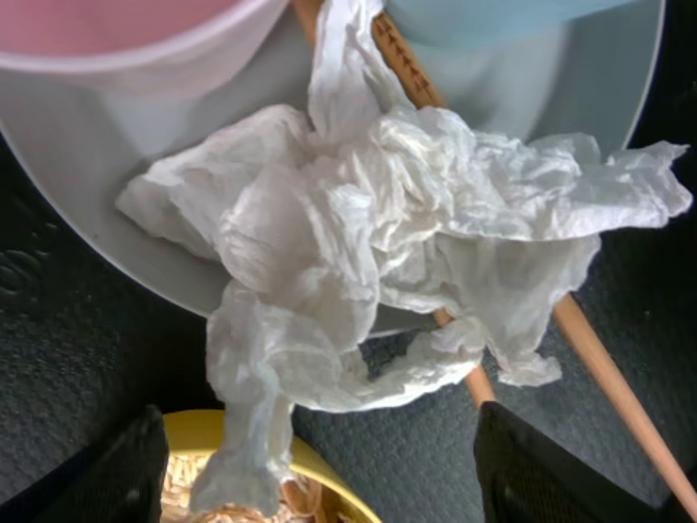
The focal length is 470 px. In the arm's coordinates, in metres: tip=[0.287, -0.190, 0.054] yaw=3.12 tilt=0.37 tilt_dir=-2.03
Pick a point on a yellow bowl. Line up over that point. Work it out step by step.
Yellow bowl: pixel (193, 426)
Where the gripper would land: (311, 401)
Gap right in the image: about -0.031 m
Gap up in the image: about -0.019 m
Image right, in the arm's axes = (cos(yaw), sin(yaw)) = (cos(3.12), sin(3.12)) = (-1.000, 0.022)
Image up, in the arm's axes = (-sin(yaw), cos(yaw)) = (-0.022, -1.000)
Move = gap right * image right + gap up * image up = -0.031 * (-1.000, 0.022) + (-0.019) * (-0.022, -1.000) = (0.031, 0.018) m
Target = tip + move = (0.287, -0.190) + (0.031, 0.018) = (0.318, -0.172) m
Length of the move = sqrt(0.031^2 + 0.018^2) = 0.036 m
Already lined up (within 0.02 m)? 0.036 >= 0.02, so no
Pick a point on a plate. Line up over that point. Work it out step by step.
Plate: pixel (558, 82)
Where the gripper would land: (311, 401)
Gap right in the image: about 0.087 m
Gap up in the image: about 0.086 m
Image right, in the arm's axes = (cos(yaw), sin(yaw)) = (cos(3.12), sin(3.12)) = (-1.000, 0.022)
Image up, in the arm's axes = (-sin(yaw), cos(yaw)) = (-0.022, -1.000)
Move = gap right * image right + gap up * image up = 0.087 * (-1.000, 0.022) + 0.086 * (-0.022, -1.000) = (-0.089, -0.084) m
Target = tip + move = (0.287, -0.190) + (-0.089, -0.084) = (0.198, -0.274) m
Length of the move = sqrt((-0.089)^2 + (-0.084)^2) = 0.122 m
Already lined up (within 0.02 m)? 0.122 >= 0.02, so no
